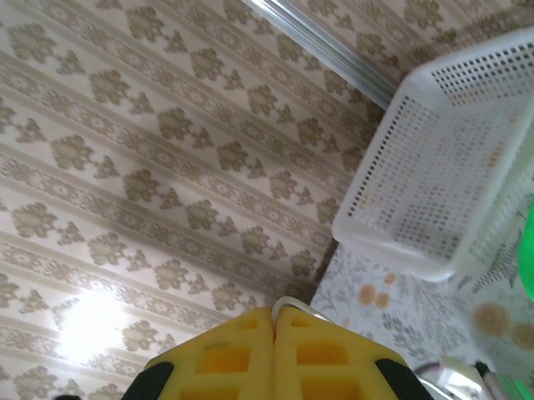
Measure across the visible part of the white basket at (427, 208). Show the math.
Real span ≈ 35.1 cm
Edges: (398, 269), (515, 30)
Span in pixels = sqrt((515 - 398)^2 + (269 - 30)^2) = 266 px
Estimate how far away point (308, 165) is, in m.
0.767
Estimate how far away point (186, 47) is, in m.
0.652
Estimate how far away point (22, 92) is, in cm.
56.4
